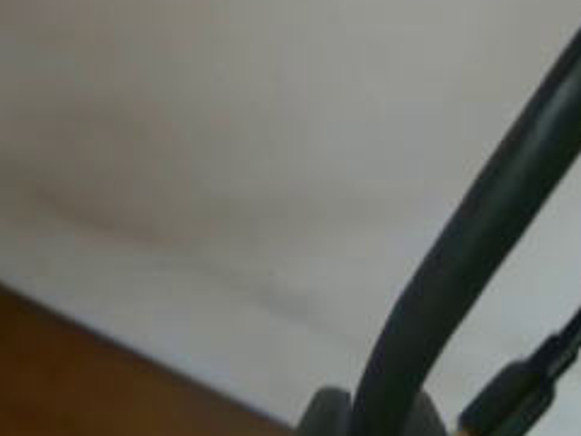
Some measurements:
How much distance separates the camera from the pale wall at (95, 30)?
About 326 millimeters
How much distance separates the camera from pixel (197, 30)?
About 295 millimeters
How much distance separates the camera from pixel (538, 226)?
About 277 millimeters
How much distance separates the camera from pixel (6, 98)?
About 398 millimeters
